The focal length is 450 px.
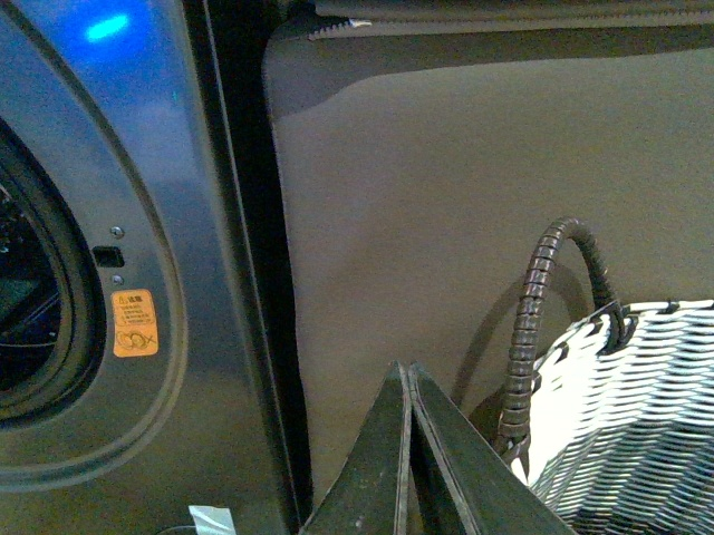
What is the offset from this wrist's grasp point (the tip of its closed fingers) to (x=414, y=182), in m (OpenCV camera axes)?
(0.027, -0.079, 0.175)

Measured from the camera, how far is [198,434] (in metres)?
0.376

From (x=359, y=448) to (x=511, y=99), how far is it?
0.780ft

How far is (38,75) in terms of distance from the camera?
0.812 ft

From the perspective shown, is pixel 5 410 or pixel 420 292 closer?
pixel 420 292

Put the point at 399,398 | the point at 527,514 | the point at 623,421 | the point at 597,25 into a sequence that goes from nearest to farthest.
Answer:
1. the point at 527,514
2. the point at 399,398
3. the point at 597,25
4. the point at 623,421

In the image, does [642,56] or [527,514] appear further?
[642,56]

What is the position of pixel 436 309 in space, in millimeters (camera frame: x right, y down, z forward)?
(56, 26, 313)

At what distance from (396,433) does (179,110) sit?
0.237 m

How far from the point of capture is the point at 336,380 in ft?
1.143

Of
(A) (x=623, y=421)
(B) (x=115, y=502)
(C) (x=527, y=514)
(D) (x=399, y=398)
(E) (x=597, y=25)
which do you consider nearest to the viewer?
(C) (x=527, y=514)

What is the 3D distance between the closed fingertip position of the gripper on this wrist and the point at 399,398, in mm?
16

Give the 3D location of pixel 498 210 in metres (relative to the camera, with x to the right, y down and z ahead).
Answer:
(0.089, -0.040, 0.280)

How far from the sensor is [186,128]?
0.836ft

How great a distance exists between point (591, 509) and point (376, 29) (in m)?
0.452

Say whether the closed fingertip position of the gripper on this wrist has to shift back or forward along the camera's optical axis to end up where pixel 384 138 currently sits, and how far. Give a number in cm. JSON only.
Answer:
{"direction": "forward", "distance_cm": 16.5}

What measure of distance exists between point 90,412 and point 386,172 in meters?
0.334

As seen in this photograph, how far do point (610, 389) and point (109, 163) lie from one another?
374 millimetres

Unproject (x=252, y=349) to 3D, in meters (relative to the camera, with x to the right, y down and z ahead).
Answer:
(-0.079, 0.058, 0.334)

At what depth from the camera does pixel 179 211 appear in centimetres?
28.1

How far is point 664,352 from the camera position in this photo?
0.310 m

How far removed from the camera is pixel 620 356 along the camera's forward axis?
0.302 meters

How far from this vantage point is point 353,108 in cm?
25.9

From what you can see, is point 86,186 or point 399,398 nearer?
point 399,398

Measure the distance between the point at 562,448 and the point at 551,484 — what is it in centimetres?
6.0

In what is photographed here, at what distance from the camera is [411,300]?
31.2 cm

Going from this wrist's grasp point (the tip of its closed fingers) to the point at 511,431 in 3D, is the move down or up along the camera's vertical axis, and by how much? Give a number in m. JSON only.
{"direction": "down", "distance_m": 0.046}
